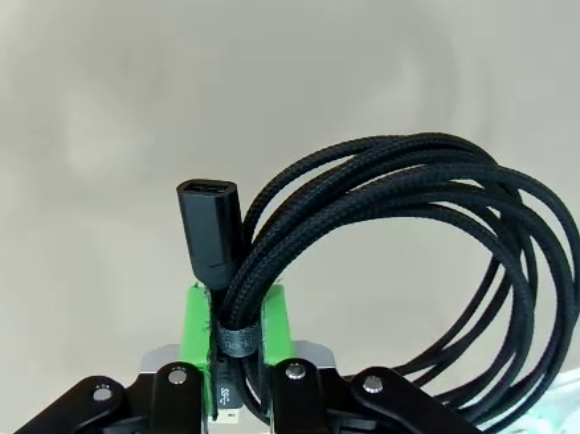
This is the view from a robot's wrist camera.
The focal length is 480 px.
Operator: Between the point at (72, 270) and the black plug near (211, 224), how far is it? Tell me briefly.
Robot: Around 23cm, point to point.
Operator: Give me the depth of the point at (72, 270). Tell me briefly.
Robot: Roughly 31cm from the viewpoint.
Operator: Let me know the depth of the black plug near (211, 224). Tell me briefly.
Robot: About 13cm from the camera.
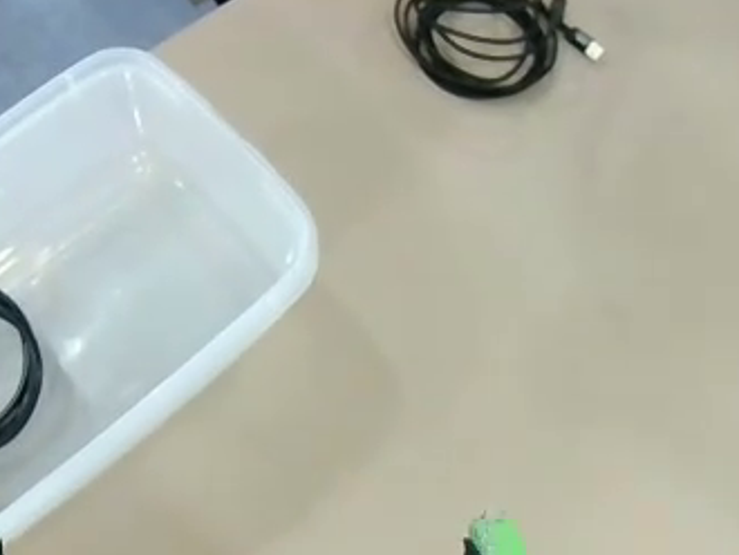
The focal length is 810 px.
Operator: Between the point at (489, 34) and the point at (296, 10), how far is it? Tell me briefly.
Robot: Around 16cm, point to point.
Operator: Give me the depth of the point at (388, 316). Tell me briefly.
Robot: Roughly 57cm from the viewpoint.
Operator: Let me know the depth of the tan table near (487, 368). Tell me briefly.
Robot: About 57cm from the camera.
